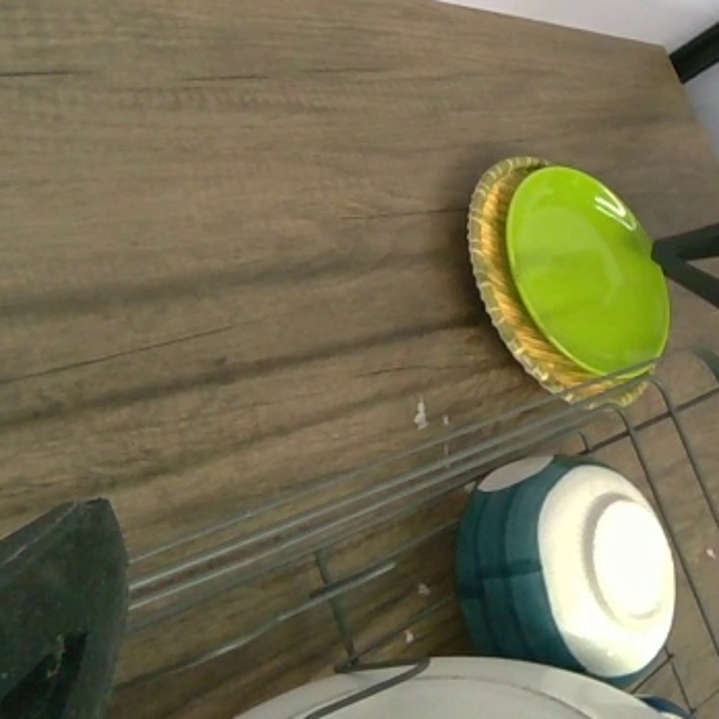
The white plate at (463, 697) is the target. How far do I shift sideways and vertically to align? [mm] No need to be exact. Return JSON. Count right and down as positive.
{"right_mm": 2, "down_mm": 190}
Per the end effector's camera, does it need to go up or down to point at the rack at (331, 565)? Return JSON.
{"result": "down"}
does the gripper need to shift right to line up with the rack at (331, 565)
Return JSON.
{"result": false}
